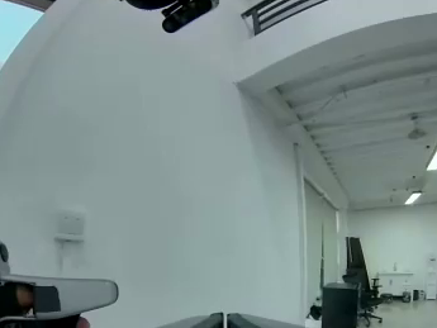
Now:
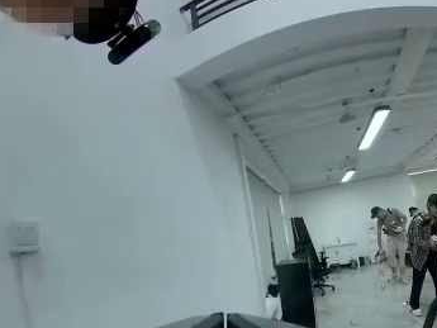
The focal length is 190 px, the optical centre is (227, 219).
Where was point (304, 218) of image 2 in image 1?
[361, 239]
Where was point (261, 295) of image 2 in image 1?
[302, 316]
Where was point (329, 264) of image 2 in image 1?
[381, 293]
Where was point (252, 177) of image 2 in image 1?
[310, 190]
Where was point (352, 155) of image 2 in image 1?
[419, 175]
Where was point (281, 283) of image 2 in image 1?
[326, 306]
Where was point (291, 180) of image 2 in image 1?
[352, 197]
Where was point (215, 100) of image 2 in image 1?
[277, 107]
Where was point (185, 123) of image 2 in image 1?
[244, 129]
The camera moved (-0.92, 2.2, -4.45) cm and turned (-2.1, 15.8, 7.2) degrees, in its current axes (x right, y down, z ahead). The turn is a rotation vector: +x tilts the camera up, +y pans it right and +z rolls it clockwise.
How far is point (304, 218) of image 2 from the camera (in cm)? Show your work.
Same point in image 1: (361, 239)
Lens distortion: too large to triangulate
Estimated depth ≈ 524.1 cm
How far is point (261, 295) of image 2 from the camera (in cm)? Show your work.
Same point in image 1: (302, 316)
Lens distortion: too large to triangulate
Estimated depth ≈ 209.3 cm
